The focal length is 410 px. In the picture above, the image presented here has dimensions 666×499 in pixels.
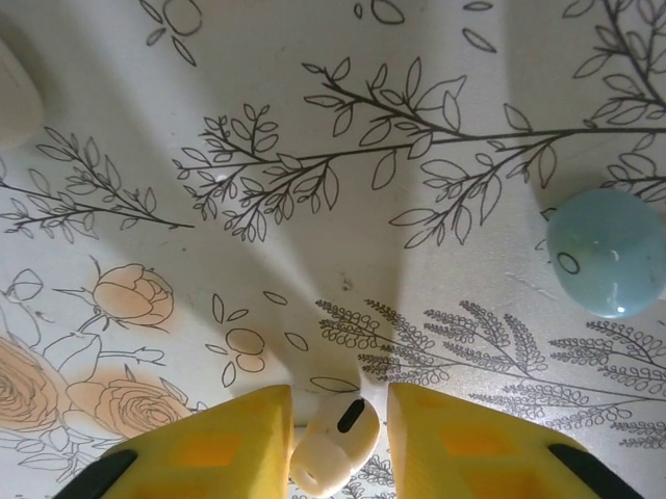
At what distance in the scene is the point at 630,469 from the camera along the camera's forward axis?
0.10 metres

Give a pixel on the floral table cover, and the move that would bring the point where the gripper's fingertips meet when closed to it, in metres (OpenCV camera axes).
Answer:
(312, 125), offset (-0.005, -0.056, -0.026)

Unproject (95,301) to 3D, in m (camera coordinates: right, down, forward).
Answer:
(-0.054, 0.012, 0.090)

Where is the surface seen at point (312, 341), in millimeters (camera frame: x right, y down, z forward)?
(-5, 20, 90)

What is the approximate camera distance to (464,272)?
7.8 cm

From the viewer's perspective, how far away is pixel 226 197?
7.5 cm

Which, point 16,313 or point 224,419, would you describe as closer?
point 224,419

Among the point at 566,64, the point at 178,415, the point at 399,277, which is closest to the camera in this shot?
the point at 566,64

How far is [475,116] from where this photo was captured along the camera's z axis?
0.06 m

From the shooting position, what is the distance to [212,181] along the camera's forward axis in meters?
0.07

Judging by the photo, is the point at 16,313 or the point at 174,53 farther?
the point at 16,313

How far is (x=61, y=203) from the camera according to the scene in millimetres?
79

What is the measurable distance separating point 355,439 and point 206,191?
6.1 cm

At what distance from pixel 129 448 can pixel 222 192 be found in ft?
0.15

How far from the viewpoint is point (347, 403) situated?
0.307 ft

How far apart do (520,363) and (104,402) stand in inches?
4.11

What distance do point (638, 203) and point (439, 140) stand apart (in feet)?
0.10

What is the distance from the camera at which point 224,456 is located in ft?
0.21

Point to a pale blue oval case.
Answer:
[607, 252]
